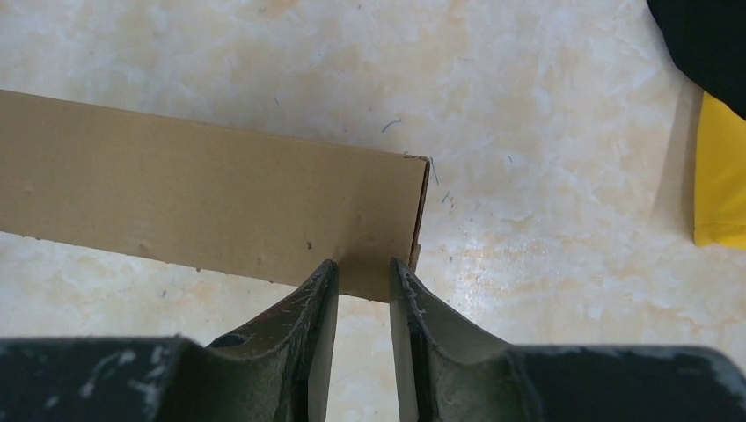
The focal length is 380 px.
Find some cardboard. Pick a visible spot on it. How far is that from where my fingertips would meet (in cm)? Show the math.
Where the fingertips would meet: at (363, 266), depth ≈ 14.9 cm
Cardboard: at (193, 193), depth ≈ 15.8 cm
Ahead = object depth − fingertip depth = 15.8 − 14.9 = 0.9 cm
Right of the fingertips ≈ -7.1 cm
Down from the fingertips ≈ -2.9 cm
Distance = √(ahead² + right² + down²) = √(0.9² + (-7.1)² + (-2.9)²) = 7.7 cm
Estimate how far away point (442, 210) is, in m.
0.34
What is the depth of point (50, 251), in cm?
35.6
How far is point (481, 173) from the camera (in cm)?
33.2
